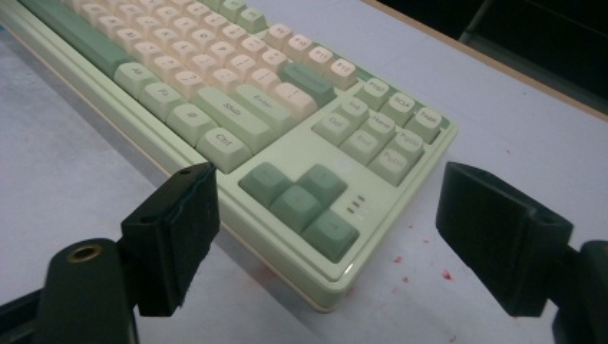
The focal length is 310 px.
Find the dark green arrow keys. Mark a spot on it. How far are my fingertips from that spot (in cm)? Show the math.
Where the fingertips would meet: at (327, 195), depth ≈ 11.2 cm
Dark green arrow keys: at (301, 198), depth ≈ 13.8 cm
Ahead = object depth − fingertip depth = 13.8 − 11.2 = 2.6 cm
Right of the fingertips ≈ -0.9 cm
Down from the fingertips ≈ 0.3 cm
Distance = √(ahead² + right² + down²) = √(2.6² + (-0.9)² + 0.3²) = 2.8 cm
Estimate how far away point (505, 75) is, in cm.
36.8
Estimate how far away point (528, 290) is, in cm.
7.3
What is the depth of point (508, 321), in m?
0.153
